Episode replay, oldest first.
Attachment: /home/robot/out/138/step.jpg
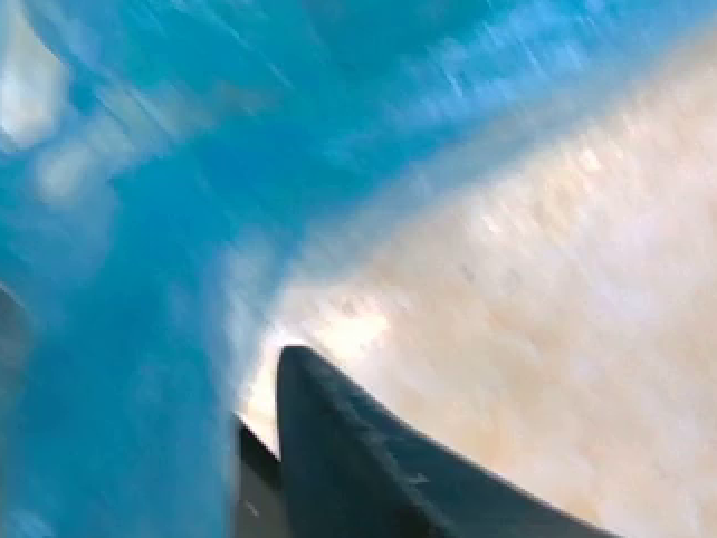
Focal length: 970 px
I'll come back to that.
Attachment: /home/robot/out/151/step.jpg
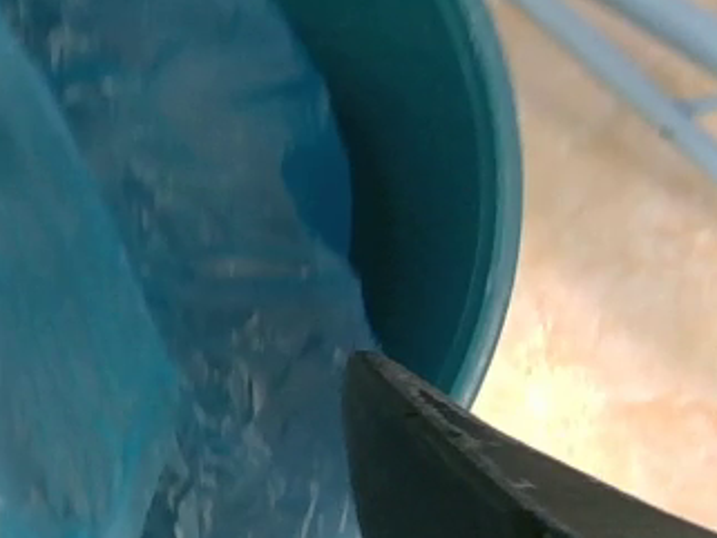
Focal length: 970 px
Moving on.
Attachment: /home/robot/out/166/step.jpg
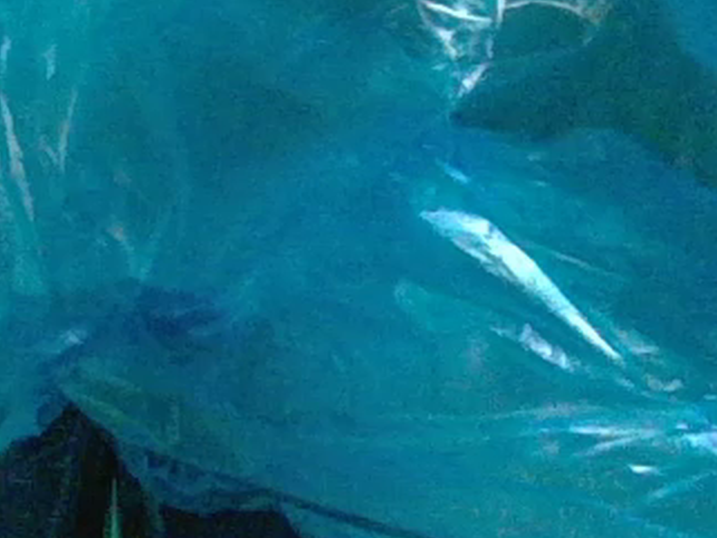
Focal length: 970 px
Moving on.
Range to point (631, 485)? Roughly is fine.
6 in
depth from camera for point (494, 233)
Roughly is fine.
5 in
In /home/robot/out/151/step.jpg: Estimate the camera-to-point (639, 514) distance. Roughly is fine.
4 in
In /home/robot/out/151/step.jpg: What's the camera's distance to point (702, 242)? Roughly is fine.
20 in
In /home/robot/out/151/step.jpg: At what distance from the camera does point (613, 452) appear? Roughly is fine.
20 in
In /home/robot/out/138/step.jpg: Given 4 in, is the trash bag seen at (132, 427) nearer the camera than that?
No
